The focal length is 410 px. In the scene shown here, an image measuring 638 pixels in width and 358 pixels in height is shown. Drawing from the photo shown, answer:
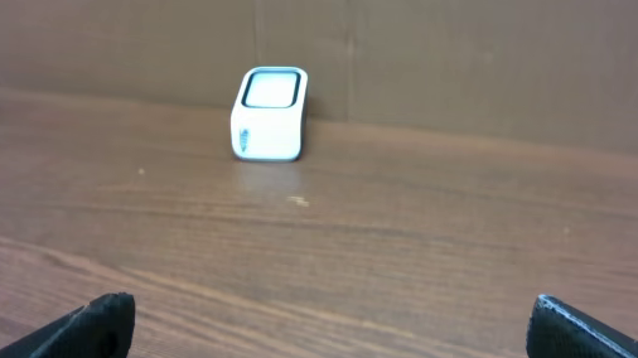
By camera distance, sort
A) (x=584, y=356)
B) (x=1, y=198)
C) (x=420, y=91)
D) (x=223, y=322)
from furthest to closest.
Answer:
(x=420, y=91)
(x=1, y=198)
(x=223, y=322)
(x=584, y=356)

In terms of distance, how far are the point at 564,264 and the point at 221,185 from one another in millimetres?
362

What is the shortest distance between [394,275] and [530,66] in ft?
1.21

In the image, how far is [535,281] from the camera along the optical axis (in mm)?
340

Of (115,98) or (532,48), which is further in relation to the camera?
(115,98)

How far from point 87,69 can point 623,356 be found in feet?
2.99

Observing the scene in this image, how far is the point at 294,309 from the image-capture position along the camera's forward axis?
32.1cm

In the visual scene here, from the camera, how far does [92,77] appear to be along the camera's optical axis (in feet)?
2.60

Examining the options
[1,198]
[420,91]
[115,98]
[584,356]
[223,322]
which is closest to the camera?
[584,356]

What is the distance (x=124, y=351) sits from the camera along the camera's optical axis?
0.10 meters

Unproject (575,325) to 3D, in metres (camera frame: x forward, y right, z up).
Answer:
(0.077, 0.049, -0.028)

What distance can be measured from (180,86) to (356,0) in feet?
1.16

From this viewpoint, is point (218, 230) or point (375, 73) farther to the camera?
point (375, 73)

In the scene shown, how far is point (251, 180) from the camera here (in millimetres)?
492

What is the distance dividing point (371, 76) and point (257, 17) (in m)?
0.20

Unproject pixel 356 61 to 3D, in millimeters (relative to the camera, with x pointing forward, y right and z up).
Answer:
(605, 56, 176)

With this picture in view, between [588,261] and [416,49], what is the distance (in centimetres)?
34.7

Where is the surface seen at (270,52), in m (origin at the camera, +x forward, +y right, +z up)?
(0.642, -0.077, 0.200)

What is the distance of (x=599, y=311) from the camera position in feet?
1.02

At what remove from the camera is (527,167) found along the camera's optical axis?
0.51m

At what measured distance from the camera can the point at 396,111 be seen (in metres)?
0.62

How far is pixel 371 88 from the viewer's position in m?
0.62
